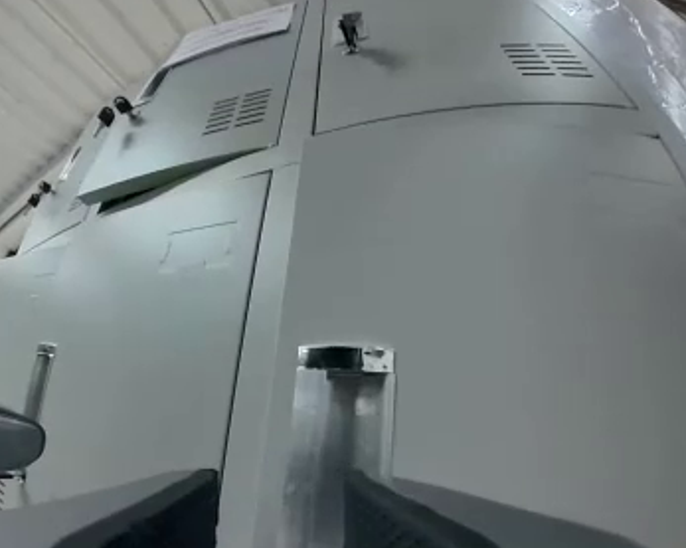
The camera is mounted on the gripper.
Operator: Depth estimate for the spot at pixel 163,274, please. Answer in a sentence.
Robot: The spot at pixel 163,274 sits about 0.205 metres away.
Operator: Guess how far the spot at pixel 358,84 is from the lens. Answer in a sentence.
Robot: It's about 0.260 metres away.
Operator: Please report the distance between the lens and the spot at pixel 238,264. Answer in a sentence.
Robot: The spot at pixel 238,264 sits about 0.191 metres away.
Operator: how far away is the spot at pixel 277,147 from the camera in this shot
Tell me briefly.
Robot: 0.243 metres from the camera.
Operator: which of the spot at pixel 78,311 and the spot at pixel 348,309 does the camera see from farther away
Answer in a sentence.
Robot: My answer is the spot at pixel 78,311.
